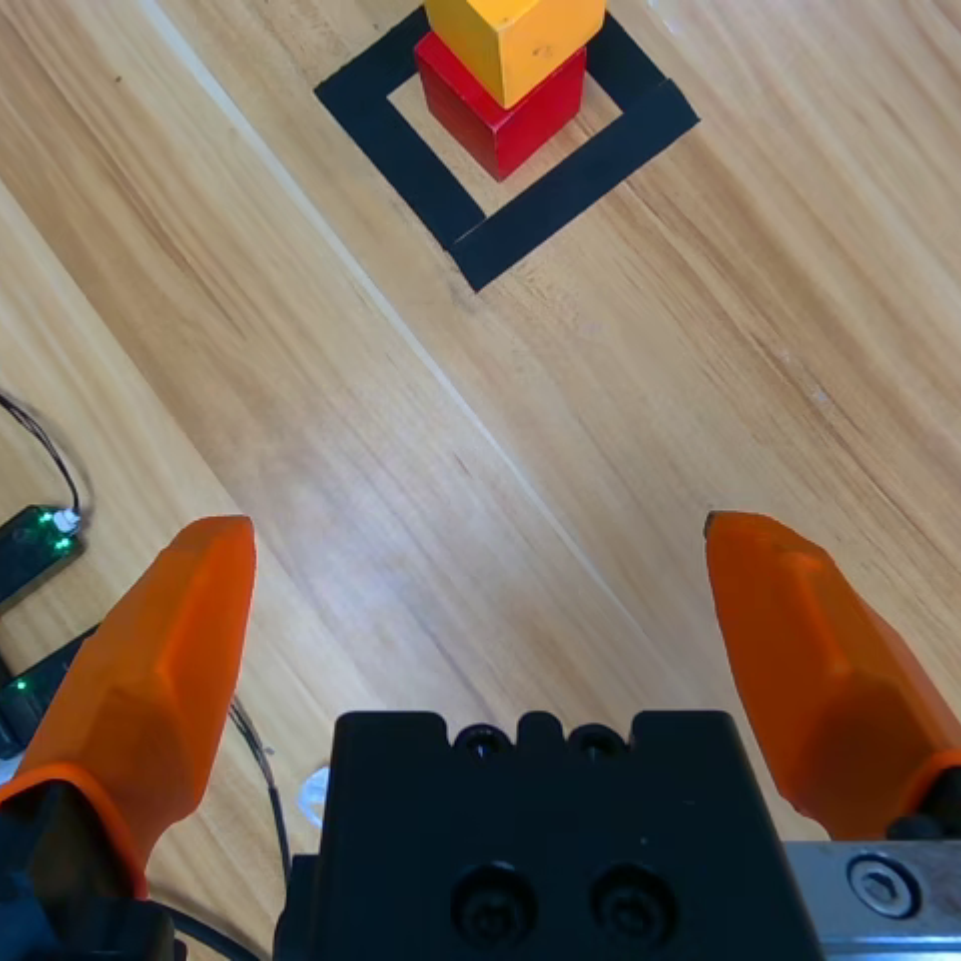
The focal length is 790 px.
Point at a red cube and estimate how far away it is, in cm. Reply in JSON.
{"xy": [497, 135], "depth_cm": 25.3}
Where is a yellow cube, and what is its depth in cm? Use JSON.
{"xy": [511, 41], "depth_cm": 21.5}
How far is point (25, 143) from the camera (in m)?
0.31
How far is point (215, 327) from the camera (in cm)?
29.8
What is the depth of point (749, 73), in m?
0.28
